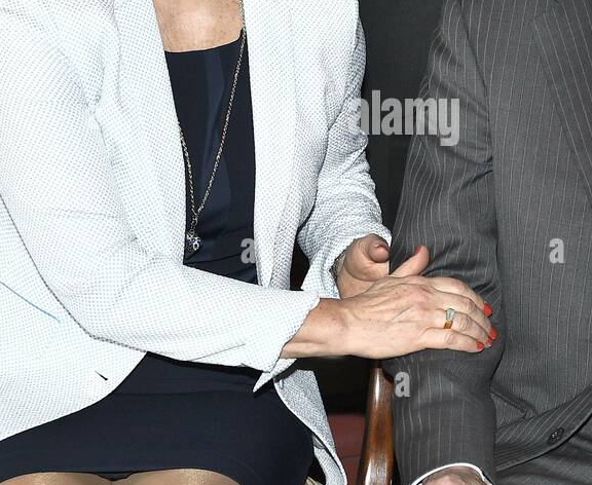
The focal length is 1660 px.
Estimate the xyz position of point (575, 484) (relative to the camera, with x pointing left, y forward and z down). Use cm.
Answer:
(-43, 258, 38)

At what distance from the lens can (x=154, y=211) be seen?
8.89ft

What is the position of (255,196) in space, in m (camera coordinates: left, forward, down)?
(0.07, 2.82, -0.08)

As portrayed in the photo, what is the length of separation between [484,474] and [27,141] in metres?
0.87

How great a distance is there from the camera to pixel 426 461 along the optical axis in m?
2.49

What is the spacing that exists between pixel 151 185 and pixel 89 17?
0.29 m

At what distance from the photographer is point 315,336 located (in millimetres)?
2556

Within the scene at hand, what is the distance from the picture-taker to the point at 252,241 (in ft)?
9.37

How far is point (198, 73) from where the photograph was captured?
282 cm

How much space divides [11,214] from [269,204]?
43 cm

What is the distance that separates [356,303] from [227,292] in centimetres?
20

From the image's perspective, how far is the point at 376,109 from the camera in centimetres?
353

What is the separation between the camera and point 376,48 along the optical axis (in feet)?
11.4

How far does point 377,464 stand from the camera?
281 cm

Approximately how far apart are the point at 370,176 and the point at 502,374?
2.78 ft

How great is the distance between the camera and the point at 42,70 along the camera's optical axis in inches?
104

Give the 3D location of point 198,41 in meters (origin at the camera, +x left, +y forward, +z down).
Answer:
(0.17, 2.84, -0.34)

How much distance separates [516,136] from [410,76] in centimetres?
85
